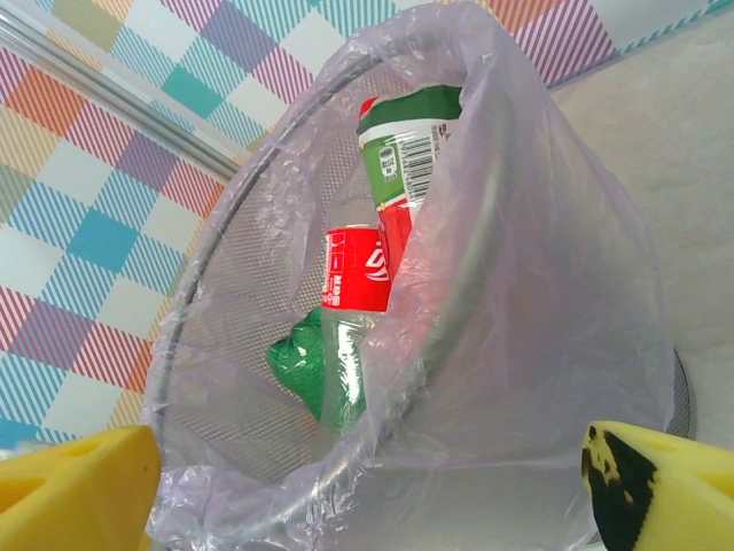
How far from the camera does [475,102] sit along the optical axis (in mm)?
133

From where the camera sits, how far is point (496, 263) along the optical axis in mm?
125

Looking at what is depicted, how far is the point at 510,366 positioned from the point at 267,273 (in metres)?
0.25

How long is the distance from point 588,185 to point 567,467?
87 mm

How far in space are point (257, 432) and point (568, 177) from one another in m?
0.23

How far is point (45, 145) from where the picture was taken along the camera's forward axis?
28.93 inches

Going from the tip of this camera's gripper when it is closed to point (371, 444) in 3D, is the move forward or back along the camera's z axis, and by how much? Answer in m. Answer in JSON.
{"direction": "forward", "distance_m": 0.020}

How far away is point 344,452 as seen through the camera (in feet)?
0.39

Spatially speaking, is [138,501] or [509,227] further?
[509,227]

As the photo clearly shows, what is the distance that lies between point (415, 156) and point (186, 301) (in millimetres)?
202

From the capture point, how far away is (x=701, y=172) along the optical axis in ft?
1.23

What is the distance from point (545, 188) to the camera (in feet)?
0.46

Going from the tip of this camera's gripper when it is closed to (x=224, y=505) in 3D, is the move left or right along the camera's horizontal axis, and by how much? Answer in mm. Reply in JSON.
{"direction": "left", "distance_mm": 52}

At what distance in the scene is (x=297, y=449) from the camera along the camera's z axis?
11.67 inches

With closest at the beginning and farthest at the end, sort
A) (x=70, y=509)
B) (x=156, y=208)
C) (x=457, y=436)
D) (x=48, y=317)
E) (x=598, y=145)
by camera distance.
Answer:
(x=70, y=509) < (x=457, y=436) < (x=598, y=145) < (x=48, y=317) < (x=156, y=208)

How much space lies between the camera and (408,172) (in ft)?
0.63

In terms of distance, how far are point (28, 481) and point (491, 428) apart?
0.328ft

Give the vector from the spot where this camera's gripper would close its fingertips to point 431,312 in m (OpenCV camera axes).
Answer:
(0.017, -0.026, 0.025)

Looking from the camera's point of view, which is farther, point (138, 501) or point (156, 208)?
point (156, 208)

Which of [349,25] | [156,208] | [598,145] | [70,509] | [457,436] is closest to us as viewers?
[70,509]

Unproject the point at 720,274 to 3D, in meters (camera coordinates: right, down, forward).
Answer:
(0.266, -0.002, 0.331)

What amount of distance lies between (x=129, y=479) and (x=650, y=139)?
0.50m

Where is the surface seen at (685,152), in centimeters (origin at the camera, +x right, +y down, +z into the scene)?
(28.6, -11.0, 39.4)

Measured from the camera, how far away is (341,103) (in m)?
0.29

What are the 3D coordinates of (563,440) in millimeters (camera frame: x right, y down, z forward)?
(55, 45, 123)

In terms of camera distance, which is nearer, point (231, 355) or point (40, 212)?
point (231, 355)

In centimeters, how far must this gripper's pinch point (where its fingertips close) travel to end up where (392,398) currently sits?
2.4
